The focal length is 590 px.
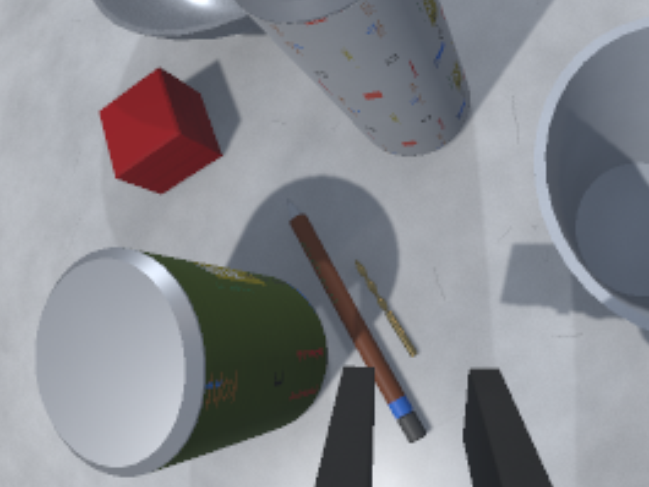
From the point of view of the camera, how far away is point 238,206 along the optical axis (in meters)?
0.291

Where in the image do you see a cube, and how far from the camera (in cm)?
(157, 133), 26.5 cm

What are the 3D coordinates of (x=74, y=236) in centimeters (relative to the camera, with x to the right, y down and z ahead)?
(-14.9, -0.5, 33.0)

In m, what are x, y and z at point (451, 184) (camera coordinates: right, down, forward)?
(0.056, -0.026, 0.254)

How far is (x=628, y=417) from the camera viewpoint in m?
0.213

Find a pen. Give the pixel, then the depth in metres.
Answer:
(356,324), 0.252 metres

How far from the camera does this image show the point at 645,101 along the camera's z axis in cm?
17.4

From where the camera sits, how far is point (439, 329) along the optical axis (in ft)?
0.810

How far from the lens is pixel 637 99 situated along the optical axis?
17.3 centimetres

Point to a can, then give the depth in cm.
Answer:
[172, 358], 16.5 cm

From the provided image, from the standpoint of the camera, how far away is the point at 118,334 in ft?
0.568

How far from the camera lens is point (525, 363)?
23.2 cm

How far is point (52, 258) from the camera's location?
33.5cm
